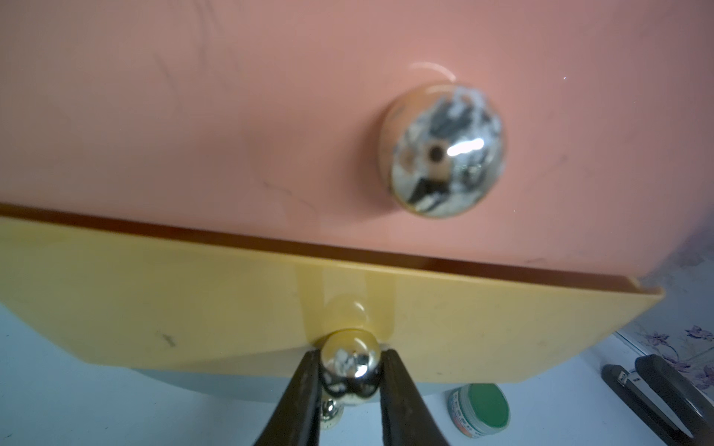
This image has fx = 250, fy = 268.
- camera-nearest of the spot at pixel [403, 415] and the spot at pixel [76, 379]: the spot at pixel [403, 415]
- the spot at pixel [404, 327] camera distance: 3.5 inches
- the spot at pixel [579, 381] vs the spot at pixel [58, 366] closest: the spot at pixel [58, 366]
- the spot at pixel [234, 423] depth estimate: 6.9 inches
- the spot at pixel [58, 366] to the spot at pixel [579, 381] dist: 17.7 inches
